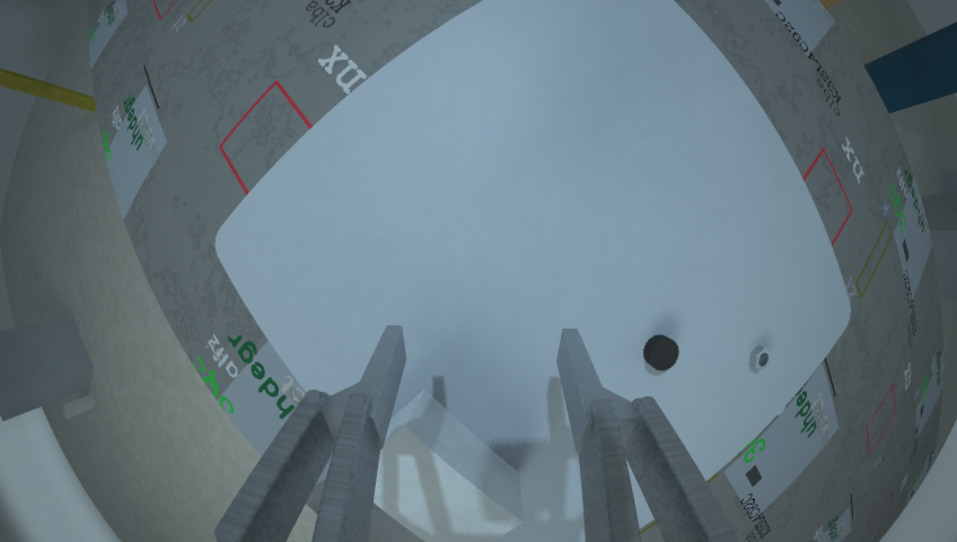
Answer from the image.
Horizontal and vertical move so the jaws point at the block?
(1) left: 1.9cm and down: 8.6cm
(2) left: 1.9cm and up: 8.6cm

(1) left: 1.9cm and down: 8.6cm

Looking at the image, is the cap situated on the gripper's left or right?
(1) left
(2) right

(2) right

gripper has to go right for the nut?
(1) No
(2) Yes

(2) Yes

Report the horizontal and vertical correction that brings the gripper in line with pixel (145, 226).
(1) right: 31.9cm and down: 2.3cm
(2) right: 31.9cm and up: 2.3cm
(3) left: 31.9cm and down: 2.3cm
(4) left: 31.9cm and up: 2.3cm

(4) left: 31.9cm and up: 2.3cm

